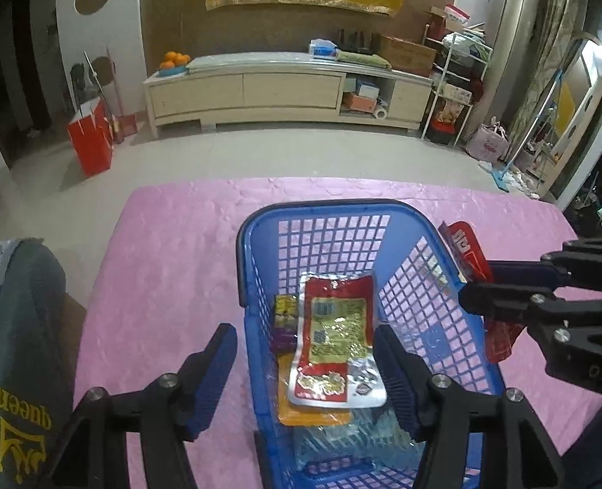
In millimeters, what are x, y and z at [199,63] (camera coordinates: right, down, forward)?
(-557, -1006, 1148)

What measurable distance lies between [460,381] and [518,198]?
0.622m

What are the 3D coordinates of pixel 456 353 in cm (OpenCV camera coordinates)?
(13.4, 9.2, 18.8)

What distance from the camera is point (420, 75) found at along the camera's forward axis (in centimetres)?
132.0

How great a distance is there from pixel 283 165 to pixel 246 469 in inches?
46.89

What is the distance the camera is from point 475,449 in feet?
0.409

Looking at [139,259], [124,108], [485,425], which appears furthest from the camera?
[124,108]

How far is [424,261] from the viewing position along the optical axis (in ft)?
0.776

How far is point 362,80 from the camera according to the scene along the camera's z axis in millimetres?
1354

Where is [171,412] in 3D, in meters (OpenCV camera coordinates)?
(-0.037, 0.047, 0.059)

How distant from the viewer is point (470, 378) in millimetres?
164

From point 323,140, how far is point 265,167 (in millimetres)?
416

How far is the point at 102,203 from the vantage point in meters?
1.002

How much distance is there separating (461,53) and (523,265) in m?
1.773

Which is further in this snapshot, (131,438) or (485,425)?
(131,438)

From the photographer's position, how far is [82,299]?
0.707 metres

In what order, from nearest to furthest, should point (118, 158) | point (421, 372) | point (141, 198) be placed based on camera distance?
point (421, 372), point (141, 198), point (118, 158)

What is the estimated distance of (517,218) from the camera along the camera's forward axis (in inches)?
18.80

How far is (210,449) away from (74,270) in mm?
994

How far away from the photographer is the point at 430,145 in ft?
5.103

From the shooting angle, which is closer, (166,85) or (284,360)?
(284,360)

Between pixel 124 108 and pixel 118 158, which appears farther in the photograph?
pixel 124 108

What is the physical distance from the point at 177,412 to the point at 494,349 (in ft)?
0.511
